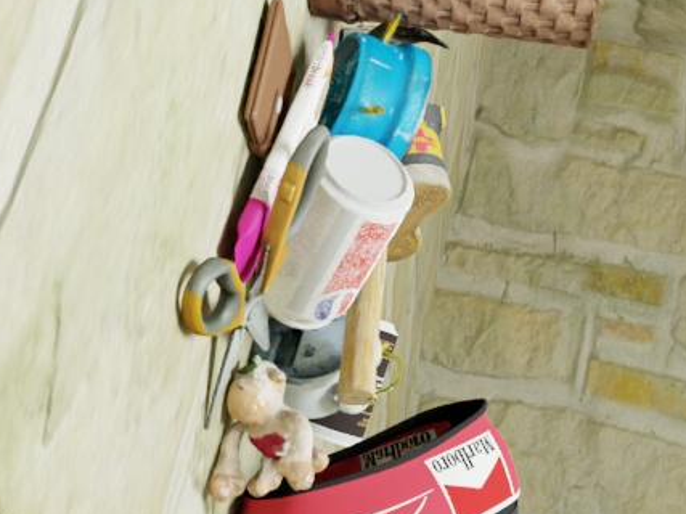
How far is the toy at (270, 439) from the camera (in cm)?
107.7
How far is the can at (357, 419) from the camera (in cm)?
146.5
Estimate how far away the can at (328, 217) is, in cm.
105.6
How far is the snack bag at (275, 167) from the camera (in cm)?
101.2
